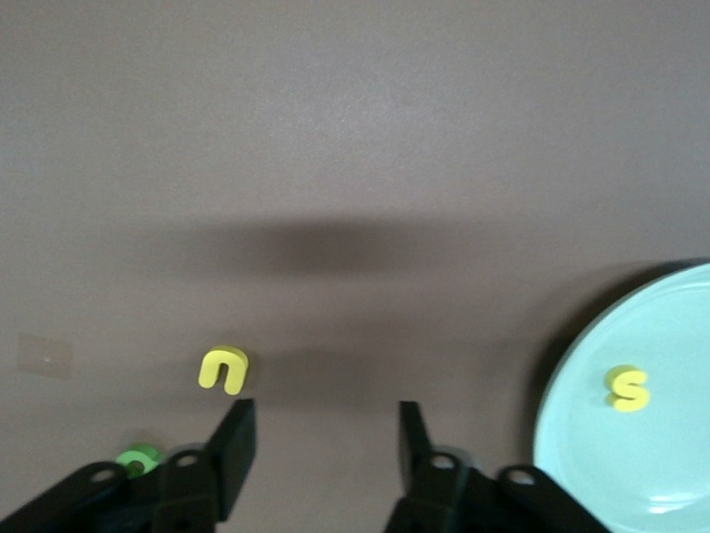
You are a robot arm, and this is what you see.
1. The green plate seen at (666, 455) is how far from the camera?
about 0.251 m
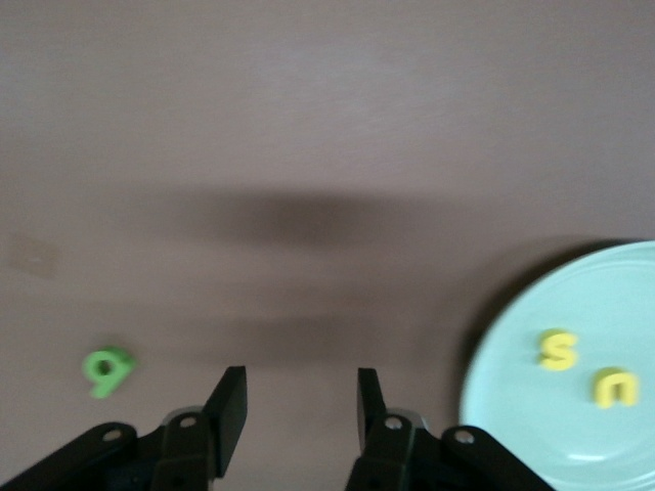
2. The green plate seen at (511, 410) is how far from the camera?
about 0.251 m
